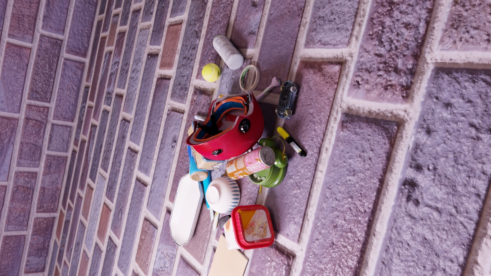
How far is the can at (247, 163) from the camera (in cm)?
94.1
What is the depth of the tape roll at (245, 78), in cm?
111.7
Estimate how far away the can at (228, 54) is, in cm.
119.1
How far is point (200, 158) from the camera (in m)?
1.17
